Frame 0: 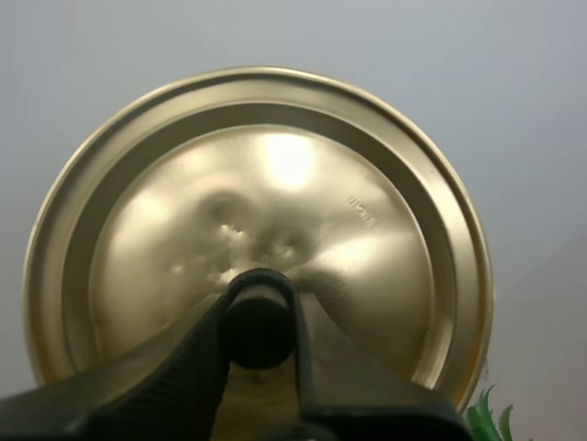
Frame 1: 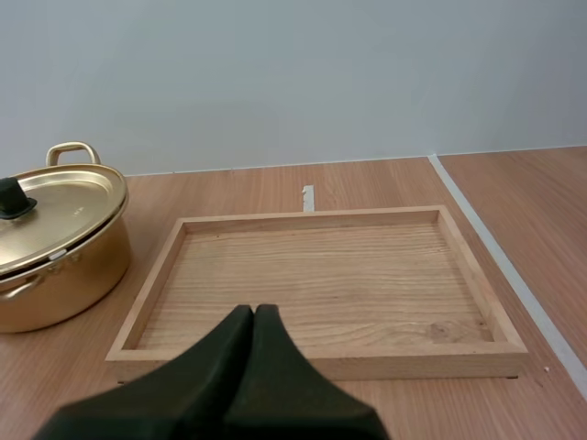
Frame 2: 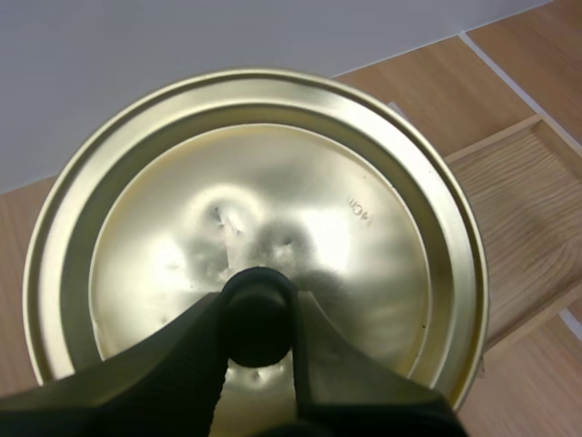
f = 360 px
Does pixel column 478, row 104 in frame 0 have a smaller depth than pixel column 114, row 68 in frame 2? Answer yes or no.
No.

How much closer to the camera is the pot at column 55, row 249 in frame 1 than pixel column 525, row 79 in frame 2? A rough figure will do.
19cm.

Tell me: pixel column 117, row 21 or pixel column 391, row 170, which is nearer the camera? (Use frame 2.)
Pixel column 391, row 170.

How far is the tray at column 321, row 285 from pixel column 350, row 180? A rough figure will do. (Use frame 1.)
~19cm.

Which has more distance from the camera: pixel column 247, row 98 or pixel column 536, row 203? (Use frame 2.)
Pixel column 536, row 203.

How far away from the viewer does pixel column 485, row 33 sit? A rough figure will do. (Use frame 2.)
~47cm.

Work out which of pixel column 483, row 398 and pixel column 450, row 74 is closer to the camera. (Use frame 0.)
Pixel column 450, row 74.

